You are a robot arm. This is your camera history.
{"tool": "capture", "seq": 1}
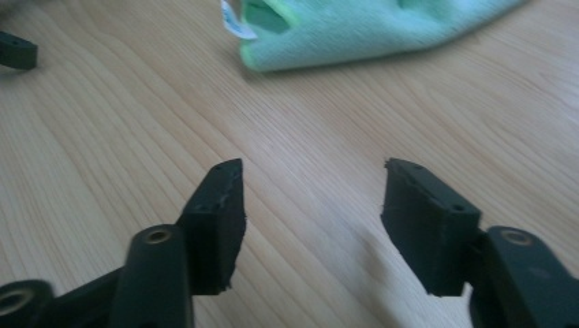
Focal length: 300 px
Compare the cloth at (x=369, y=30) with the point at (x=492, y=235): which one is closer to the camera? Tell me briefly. The point at (x=492, y=235), I think.
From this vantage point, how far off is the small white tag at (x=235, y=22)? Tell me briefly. I'd say 7.2 inches.
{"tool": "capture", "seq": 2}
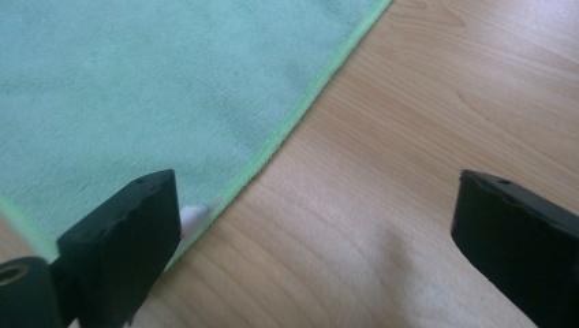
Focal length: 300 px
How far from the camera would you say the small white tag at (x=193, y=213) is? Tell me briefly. The small white tag at (x=193, y=213) sits about 5.2 inches away.
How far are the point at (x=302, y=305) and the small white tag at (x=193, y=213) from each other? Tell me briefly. It's about 2.4 inches.
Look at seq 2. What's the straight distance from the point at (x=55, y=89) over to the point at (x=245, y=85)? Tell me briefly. Roughly 4.2 inches.
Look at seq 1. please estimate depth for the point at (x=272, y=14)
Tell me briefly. 7.9 inches from the camera.
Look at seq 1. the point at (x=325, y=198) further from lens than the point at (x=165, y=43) no
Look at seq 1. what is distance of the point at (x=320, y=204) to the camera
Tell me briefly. It's roughly 5.7 inches from the lens.
